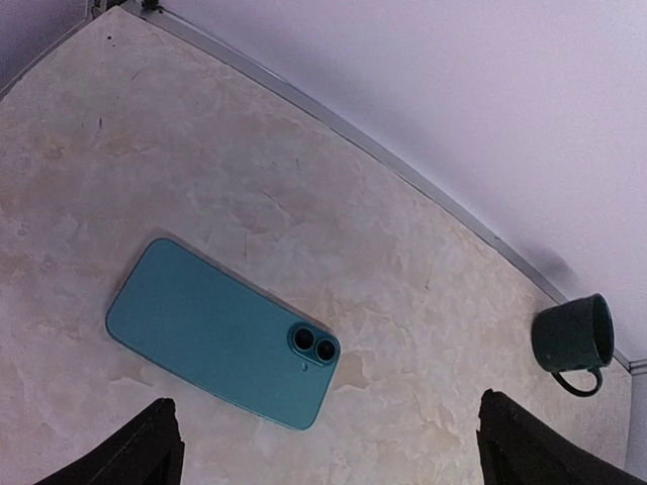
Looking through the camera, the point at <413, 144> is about 0.355 metres away.
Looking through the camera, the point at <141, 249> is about 0.205 metres away.
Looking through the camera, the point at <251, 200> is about 0.254 metres away.
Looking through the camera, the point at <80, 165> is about 0.198 metres away.
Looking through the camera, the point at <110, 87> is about 0.224 metres away.
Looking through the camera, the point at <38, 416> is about 0.141 metres away.
